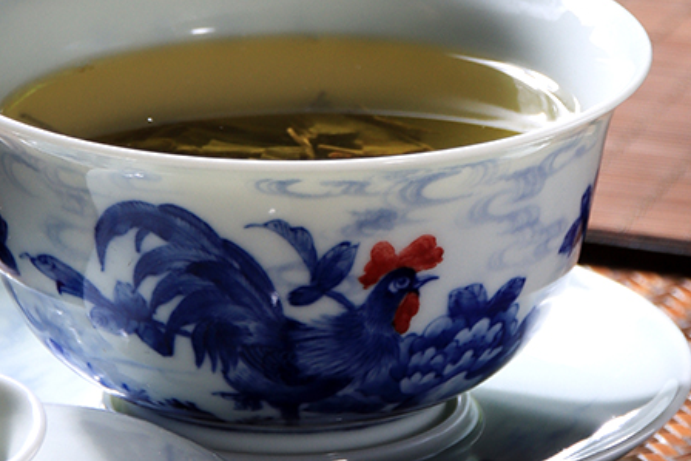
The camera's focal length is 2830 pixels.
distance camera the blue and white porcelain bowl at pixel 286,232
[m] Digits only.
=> 0.378
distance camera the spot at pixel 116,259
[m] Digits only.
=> 0.387
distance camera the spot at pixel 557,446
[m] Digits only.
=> 0.409
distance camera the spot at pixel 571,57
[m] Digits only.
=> 0.422
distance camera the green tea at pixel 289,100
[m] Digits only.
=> 0.434
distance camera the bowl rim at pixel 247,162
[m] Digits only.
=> 0.371
